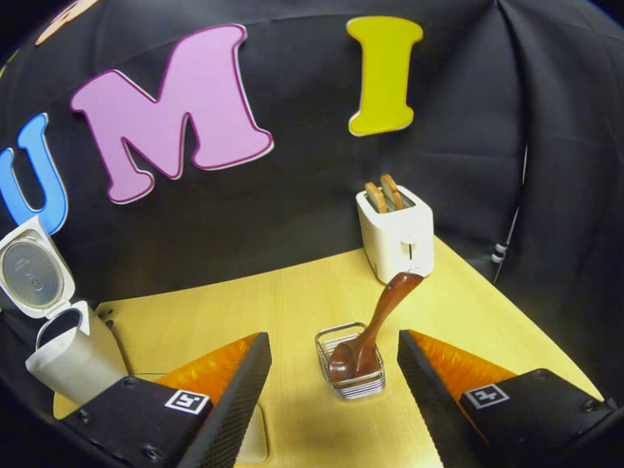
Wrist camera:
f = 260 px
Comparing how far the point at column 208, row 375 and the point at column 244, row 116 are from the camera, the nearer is the point at column 208, row 375.
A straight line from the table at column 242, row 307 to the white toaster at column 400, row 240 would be 38.5cm long.
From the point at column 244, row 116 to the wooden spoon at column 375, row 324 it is 42.0cm.
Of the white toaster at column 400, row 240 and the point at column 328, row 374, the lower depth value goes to the point at column 328, row 374.
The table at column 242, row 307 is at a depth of 56.4cm.
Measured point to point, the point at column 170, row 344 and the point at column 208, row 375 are 51.7cm apart.
